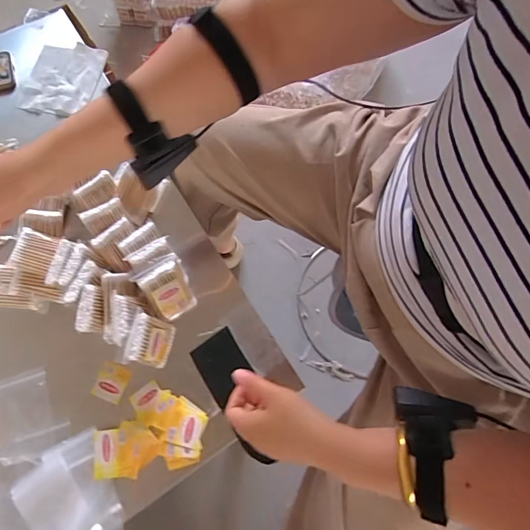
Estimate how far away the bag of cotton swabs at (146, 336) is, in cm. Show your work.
Endpoints: (145, 312), (127, 362)
Physical span ≈ 6.8 cm
Span in the image = √((145 − 127)² + (362 − 312)²) = 53 px
Focal length ≈ 400 px
Depth = focal length × physical span ÷ span in the image = 400 × 6.8 ÷ 53 = 51.3 cm
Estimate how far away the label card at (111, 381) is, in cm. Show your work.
Endpoints: (122, 364), (105, 401)
Physical span ≈ 5.4 cm
Span in the image = √((122 − 105)² + (401 − 364)²) = 41 px
Depth = focal length × physical span ÷ span in the image = 400 × 5.4 ÷ 41 = 52.7 cm
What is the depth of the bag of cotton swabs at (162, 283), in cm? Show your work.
Endpoints: (155, 266), (187, 312)
Physical span ≈ 7.6 cm
Span in the image = √((187 − 155)² + (312 − 266)²) = 56 px
Depth = focal length × physical span ÷ span in the image = 400 × 7.6 ÷ 56 = 54.3 cm
